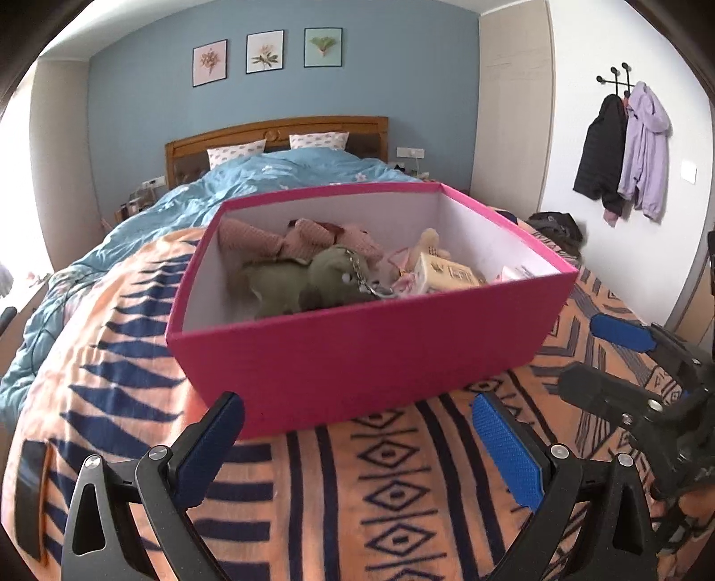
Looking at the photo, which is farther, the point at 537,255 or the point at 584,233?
the point at 584,233

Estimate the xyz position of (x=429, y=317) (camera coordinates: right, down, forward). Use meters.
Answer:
(0.038, 0.001, 0.149)

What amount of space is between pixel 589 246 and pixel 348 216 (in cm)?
160.1

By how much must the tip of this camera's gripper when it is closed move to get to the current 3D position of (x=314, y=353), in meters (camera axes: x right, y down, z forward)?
(-0.023, -0.015, 0.010)

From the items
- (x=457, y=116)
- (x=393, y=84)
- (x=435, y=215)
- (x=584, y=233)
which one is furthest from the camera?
(x=457, y=116)

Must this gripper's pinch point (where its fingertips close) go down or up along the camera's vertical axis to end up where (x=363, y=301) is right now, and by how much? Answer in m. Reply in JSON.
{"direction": "up", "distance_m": 0.046}

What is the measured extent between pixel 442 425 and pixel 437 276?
123mm

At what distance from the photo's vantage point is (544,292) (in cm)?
17.2

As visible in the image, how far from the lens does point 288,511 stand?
0.14 m

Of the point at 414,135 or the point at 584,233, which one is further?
the point at 414,135

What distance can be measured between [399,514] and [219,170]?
6.424 feet

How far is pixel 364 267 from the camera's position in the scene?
270 mm

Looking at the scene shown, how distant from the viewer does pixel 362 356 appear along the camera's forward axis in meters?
0.15

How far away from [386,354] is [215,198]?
140.4 cm

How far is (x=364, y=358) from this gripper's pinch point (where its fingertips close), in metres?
0.03

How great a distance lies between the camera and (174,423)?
0.572ft

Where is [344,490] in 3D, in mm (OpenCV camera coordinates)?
(-10, 115, 155)

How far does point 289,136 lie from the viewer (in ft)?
5.47

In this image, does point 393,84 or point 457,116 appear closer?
point 393,84

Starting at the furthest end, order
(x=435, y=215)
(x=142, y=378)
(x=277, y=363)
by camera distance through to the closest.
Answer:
(x=435, y=215) → (x=142, y=378) → (x=277, y=363)

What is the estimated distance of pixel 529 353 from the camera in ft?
0.74

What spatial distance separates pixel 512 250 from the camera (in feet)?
0.80

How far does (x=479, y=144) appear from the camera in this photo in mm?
1887

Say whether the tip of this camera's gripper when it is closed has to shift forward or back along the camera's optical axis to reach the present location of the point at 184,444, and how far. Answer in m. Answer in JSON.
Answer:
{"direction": "back", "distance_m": 0.064}

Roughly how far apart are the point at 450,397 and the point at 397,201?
25.6 cm

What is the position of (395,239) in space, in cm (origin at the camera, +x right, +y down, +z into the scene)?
(5.1, -10.8, 38.1)

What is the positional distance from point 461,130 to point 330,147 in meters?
1.18
